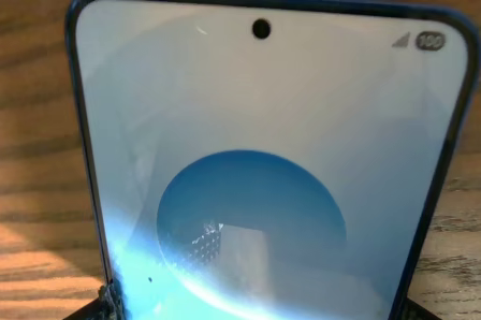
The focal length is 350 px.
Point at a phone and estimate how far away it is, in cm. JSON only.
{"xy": [271, 108], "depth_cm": 6.8}
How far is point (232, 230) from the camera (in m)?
0.080
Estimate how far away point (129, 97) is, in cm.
7.1
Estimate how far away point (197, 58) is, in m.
0.066
